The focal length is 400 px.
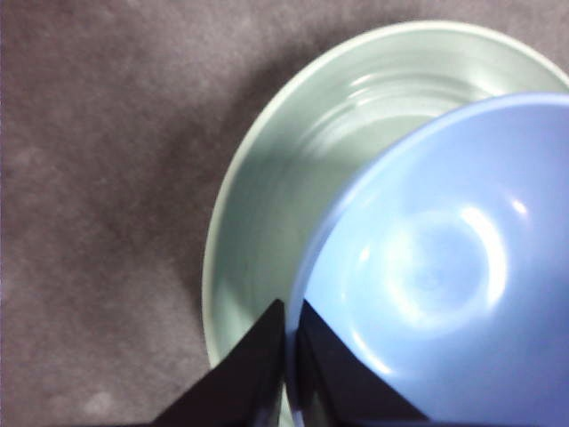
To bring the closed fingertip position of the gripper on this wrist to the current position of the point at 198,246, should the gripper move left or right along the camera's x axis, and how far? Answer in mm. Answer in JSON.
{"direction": "left", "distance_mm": 36}

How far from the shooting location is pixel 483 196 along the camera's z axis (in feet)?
0.526

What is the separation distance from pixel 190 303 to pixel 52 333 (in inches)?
1.84

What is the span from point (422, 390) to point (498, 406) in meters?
0.028

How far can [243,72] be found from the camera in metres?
0.161

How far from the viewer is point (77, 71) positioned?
144 mm

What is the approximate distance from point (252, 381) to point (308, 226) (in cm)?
9.1

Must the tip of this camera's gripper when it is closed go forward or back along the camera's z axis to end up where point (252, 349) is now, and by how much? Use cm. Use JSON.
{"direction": "back", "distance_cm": 3.2}

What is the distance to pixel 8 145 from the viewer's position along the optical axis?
137 millimetres

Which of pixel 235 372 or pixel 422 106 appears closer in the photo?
pixel 235 372

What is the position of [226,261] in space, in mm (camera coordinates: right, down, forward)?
(-22, 16, 137)

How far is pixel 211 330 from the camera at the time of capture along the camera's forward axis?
12.9 cm

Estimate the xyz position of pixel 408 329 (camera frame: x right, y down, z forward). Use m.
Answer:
(0.049, 0.048, 0.169)

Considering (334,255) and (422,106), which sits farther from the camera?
(422,106)

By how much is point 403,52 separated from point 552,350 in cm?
13.1

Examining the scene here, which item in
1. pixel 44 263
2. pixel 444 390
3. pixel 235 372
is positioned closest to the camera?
pixel 235 372

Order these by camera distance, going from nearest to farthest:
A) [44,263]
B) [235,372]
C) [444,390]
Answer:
[235,372]
[44,263]
[444,390]

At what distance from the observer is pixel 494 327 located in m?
0.168

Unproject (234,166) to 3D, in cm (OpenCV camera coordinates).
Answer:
(-1.9, -1.6, 13.3)

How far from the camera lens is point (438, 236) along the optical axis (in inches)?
6.61

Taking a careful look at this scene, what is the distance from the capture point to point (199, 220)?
15.5cm

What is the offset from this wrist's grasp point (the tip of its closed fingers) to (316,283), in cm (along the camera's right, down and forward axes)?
(0.8, -0.5, 2.3)

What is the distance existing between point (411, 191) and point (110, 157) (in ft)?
0.369

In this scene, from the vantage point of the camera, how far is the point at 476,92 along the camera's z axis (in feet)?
0.590

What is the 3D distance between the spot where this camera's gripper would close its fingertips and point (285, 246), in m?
0.039

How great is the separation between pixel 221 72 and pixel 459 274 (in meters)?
0.128
